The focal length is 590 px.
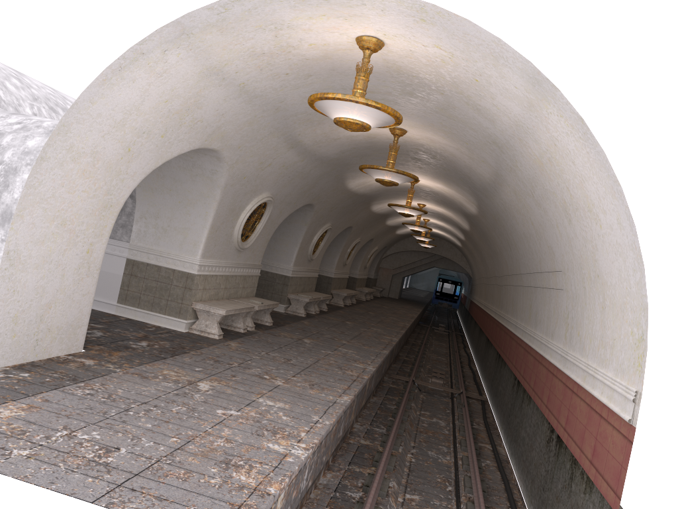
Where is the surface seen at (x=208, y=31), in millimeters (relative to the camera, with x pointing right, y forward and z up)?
(-1249, 5610, 2129)

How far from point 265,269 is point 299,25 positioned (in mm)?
10377

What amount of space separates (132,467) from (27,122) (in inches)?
232

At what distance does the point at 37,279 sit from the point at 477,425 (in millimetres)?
9041

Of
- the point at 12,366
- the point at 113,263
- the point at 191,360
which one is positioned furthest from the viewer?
the point at 113,263

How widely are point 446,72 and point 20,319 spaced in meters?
5.05

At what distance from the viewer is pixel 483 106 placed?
6596mm

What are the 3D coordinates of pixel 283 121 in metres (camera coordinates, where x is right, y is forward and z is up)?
(-0.82, 8.62, 1.95)

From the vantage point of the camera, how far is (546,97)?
16.2ft

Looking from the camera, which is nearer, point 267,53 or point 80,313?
point 267,53

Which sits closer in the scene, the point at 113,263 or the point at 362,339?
the point at 113,263

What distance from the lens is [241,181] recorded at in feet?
32.0

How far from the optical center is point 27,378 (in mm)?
5559

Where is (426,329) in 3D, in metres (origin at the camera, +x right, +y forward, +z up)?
(4.64, 31.32, -3.97)

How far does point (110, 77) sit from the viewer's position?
5.48 metres

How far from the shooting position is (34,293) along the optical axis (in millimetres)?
5973

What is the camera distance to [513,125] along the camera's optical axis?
635 centimetres

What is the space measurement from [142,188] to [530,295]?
7.04 metres

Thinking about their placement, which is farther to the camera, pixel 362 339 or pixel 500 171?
pixel 362 339

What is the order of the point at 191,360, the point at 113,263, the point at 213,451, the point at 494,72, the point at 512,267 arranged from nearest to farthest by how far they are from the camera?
the point at 213,451 < the point at 494,72 < the point at 191,360 < the point at 113,263 < the point at 512,267

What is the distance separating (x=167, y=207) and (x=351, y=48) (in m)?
4.73

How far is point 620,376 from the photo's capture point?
4.97 meters

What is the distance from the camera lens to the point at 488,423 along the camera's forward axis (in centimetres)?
1246
